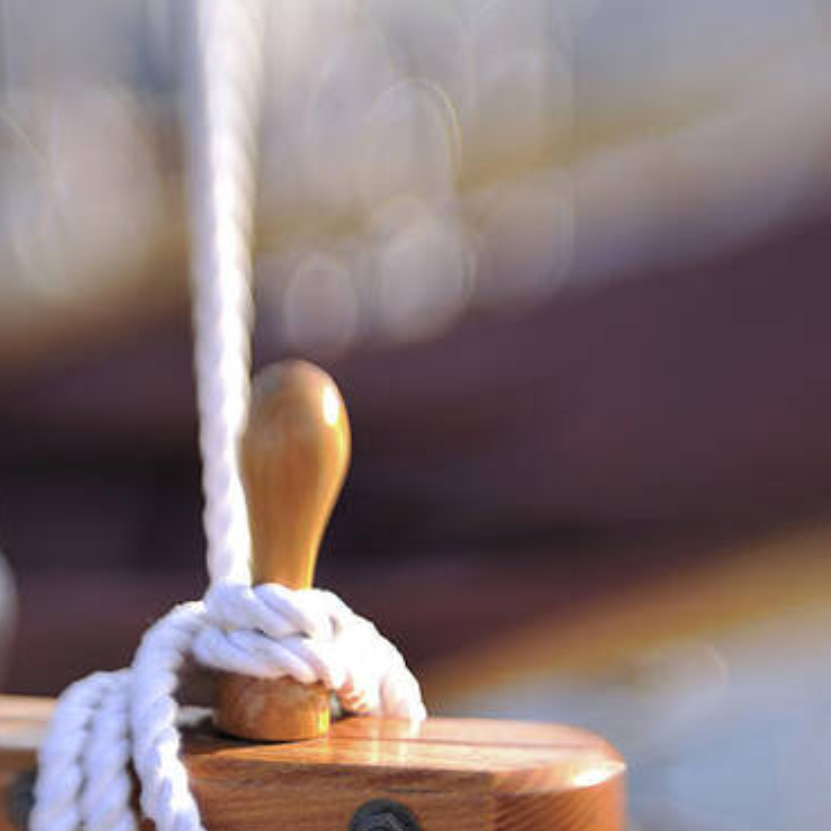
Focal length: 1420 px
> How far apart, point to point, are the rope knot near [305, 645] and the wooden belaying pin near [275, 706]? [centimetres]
2.6 cm
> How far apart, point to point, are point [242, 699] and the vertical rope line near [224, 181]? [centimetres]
25.6 cm
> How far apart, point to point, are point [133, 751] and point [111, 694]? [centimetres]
3.4 cm
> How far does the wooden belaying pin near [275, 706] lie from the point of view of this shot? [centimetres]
52.0 cm
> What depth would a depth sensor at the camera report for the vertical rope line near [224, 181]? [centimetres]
64.1 cm
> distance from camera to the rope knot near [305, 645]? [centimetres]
51.2 cm
